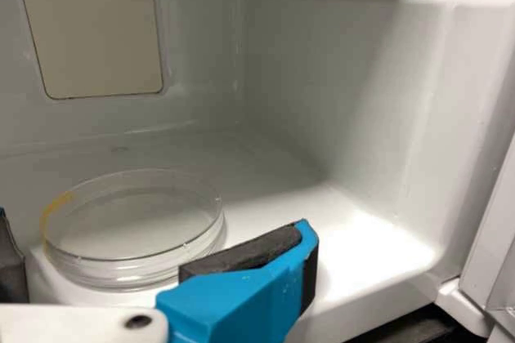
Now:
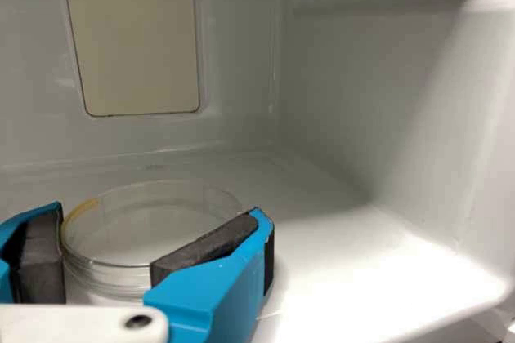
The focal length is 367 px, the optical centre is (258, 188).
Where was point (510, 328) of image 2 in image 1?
[441, 290]
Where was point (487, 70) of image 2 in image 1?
[419, 60]
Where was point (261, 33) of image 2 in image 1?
[223, 13]
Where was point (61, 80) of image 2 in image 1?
[21, 64]
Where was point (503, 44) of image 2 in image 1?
[433, 37]
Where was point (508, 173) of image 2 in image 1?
[436, 155]
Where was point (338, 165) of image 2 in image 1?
[298, 145]
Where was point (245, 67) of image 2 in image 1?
[208, 47]
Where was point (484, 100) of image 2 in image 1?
[417, 88]
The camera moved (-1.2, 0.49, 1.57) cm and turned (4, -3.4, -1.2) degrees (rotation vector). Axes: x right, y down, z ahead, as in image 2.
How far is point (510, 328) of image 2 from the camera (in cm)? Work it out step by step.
Match in image 1: (441, 290)
Lens distortion: small
Without the rotation = (441, 290) rotated by (-4, 3.4, 1.2) degrees = (471, 326)
Shift in x = 471 − 510 = -39 px
Pixels from centre = 471 − 258 = 213 px
Depth = (focal length × move right − pixels from centre × move ahead) ÷ shift = (367 × (-1.2) − 213 × 1.57) ÷ (-39) = (-440.4 − 334.41) ÷ (-39) = -774.81 ÷ (-39) = 19.9 cm
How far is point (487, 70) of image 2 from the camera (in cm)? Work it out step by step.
Match in image 1: (419, 60)
Lens distortion: small
Without the rotation = (419, 60) rotated by (-4, 3.4, 1.2) degrees = (444, 89)
Shift in x = 444 − 487 = -43 px
Pixels from centre = 444 − 258 = 186 px
Depth = (focal length × move right − pixels from centre × move ahead) ÷ shift = (367 × (-1.2) − 186 × 1.57) ÷ (-43) = (-440.4 − 292.02) ÷ (-43) = -732.42 ÷ (-43) = 17.0 cm
